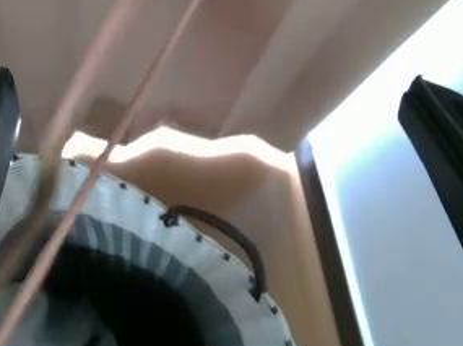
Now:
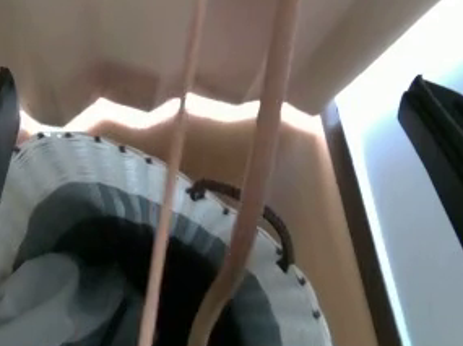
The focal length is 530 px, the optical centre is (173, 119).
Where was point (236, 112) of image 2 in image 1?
[211, 148]
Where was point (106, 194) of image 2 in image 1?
[79, 222]
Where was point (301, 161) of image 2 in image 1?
[274, 197]
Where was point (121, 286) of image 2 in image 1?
[90, 320]
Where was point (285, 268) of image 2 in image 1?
[257, 297]
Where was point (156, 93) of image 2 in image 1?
[132, 126]
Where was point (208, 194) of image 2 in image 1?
[181, 220]
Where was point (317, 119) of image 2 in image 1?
[291, 156]
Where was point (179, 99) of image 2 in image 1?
[154, 133]
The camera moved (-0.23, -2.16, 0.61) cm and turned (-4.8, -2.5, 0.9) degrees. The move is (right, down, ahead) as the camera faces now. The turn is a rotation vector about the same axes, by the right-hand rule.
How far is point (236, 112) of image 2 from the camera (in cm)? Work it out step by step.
In image 1: (211, 148)
Lens distortion: small
With the camera's turn undone = (211, 148) rotated by (4.8, 2.5, -0.9) degrees = (234, 103)
Parallax in y = 103 − 112 = -9 px, too small to triangulate
Depth ≈ 116.9 cm
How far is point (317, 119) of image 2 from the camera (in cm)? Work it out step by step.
In image 1: (291, 156)
Lens distortion: small
With the camera's turn undone = (291, 156) rotated by (4.8, 2.5, -0.9) degrees = (315, 110)
Parallax in y = 110 − 119 = -9 px, too small to triangulate
Depth ≈ 115.9 cm
